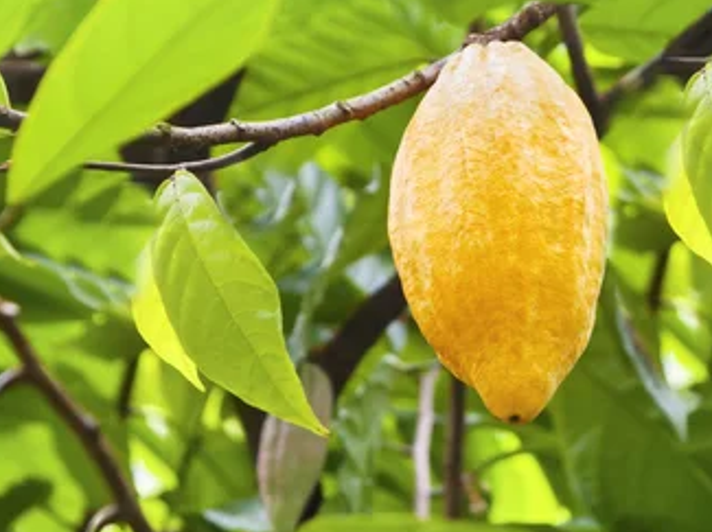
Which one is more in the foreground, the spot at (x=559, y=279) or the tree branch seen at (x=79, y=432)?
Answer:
the spot at (x=559, y=279)
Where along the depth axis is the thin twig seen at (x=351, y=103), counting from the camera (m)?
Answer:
0.811 metres
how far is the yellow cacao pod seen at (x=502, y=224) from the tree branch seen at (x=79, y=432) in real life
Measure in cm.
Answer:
27.1 centimetres
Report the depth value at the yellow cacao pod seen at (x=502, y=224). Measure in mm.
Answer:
730 millimetres
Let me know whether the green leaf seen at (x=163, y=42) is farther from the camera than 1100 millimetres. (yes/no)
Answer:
no
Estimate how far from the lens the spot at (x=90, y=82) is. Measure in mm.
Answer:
664 millimetres
